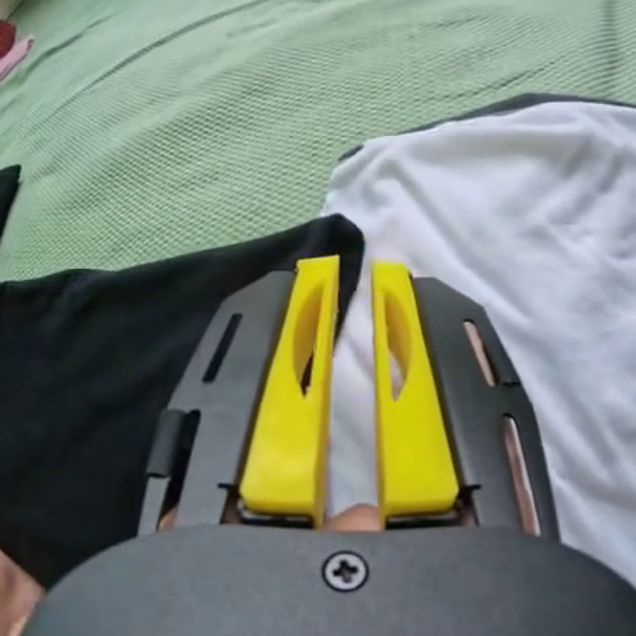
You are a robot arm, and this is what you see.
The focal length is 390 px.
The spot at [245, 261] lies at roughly 27.9 cm from the camera.
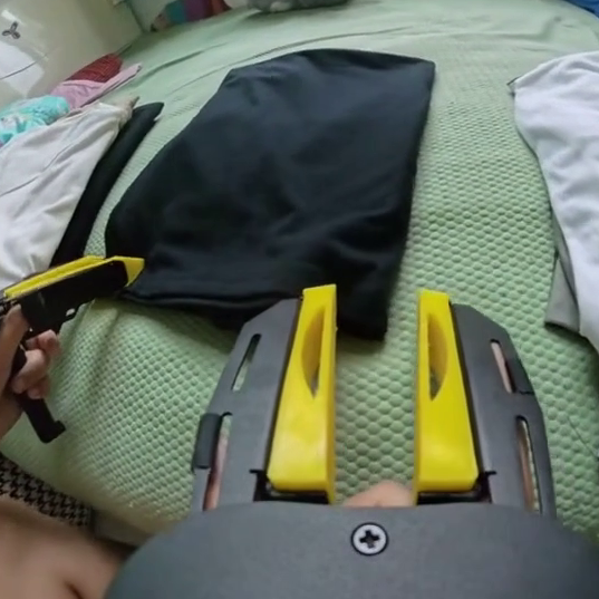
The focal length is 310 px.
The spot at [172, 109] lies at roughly 45.7 cm from the camera.
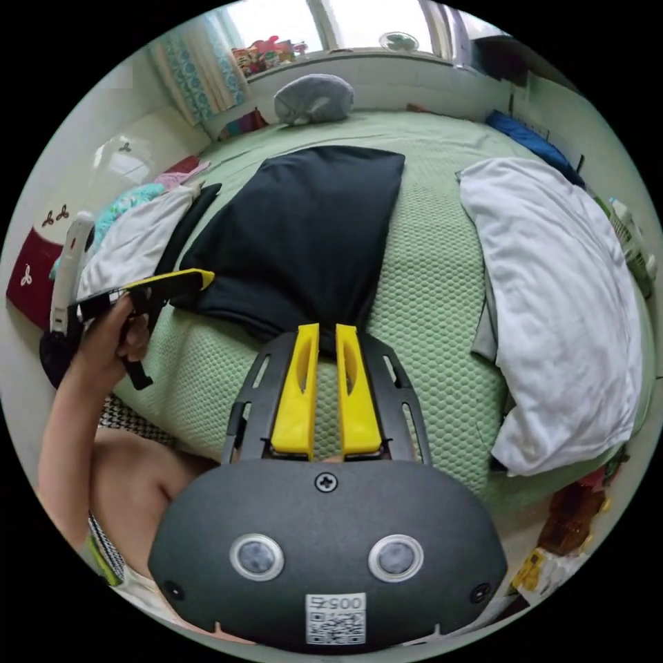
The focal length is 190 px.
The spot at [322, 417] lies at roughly 15.3 cm from the camera.
